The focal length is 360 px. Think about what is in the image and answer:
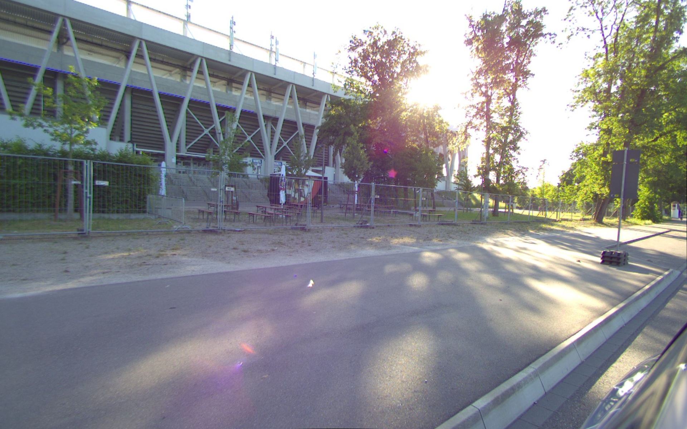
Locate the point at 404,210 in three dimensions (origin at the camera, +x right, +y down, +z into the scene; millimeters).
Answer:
(5495, -35, 29522)

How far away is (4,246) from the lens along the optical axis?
757 centimetres

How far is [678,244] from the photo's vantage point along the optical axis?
53.0ft

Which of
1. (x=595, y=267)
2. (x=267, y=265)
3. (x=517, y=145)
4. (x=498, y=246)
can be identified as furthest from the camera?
(x=517, y=145)

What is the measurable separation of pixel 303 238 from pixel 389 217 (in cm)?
1310

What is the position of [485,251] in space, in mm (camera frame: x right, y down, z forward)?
(4210, 1142, 10214)

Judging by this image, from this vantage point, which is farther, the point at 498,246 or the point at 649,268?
the point at 498,246

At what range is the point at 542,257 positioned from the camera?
959cm

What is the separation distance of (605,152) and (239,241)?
118 feet

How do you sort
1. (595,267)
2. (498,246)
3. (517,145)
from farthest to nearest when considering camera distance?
(517,145), (498,246), (595,267)

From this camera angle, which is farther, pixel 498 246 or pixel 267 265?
pixel 498 246

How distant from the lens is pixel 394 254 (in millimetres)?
8977

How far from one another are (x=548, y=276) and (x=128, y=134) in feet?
197

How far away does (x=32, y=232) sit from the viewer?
966 centimetres

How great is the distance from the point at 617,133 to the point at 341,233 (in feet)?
91.5

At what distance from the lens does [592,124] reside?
1295 inches

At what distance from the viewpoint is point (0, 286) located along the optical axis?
15.5 feet

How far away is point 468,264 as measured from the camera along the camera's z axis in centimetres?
796

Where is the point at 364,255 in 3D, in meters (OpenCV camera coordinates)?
(0.62, 1.04, 8.52)

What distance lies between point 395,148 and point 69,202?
26.4m

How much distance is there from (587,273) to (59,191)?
15.3 metres

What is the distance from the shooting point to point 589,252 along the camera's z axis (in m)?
11.2

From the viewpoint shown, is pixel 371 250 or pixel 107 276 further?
pixel 371 250
